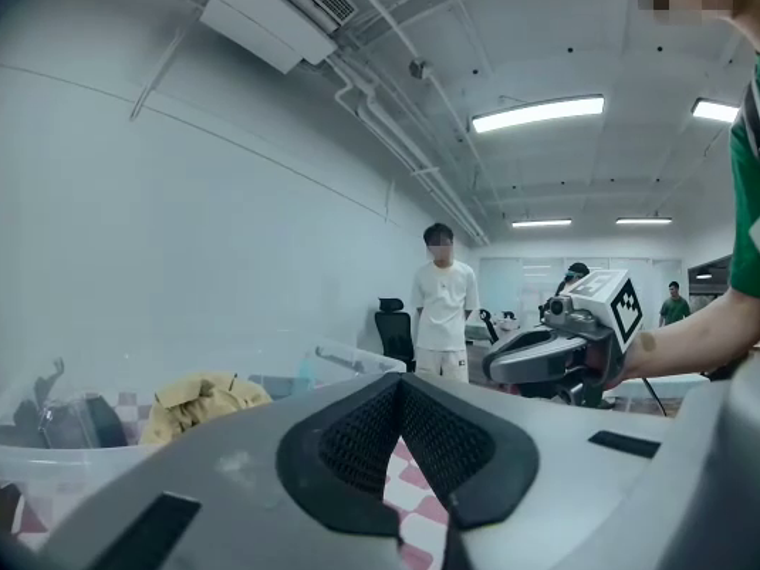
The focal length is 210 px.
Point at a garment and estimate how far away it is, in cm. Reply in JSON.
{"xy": [442, 292], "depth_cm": 146.8}
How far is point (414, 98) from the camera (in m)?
2.332
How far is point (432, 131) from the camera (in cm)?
247.5
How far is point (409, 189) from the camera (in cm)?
319.0
